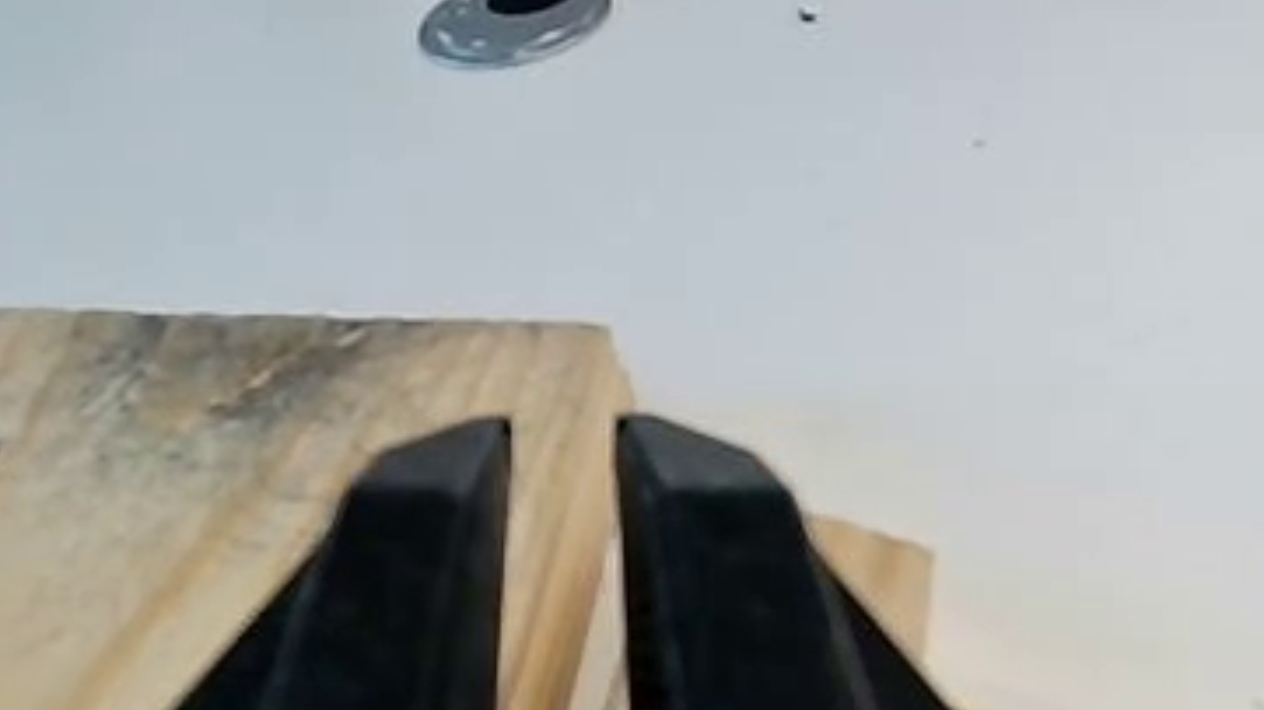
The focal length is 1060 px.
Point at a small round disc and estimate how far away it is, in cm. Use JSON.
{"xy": [523, 15], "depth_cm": 31.4}
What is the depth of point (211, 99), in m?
0.322
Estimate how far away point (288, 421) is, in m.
0.173
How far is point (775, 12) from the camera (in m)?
0.291
